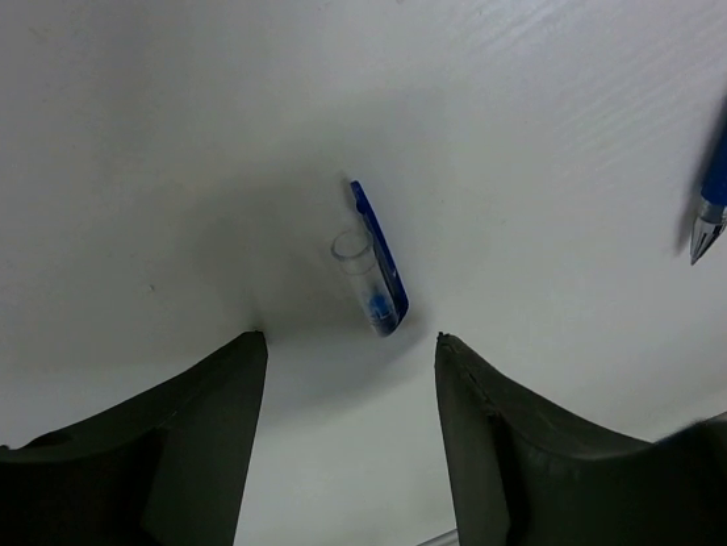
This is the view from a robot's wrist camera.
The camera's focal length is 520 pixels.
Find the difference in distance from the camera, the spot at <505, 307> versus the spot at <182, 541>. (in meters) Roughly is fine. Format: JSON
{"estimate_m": 0.08}

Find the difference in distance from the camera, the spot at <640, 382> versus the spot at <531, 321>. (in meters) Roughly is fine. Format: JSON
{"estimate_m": 0.04}

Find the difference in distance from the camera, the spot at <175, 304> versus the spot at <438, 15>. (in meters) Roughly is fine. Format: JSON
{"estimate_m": 0.04}

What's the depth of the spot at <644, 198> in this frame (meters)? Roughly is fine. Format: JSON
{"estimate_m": 0.14}

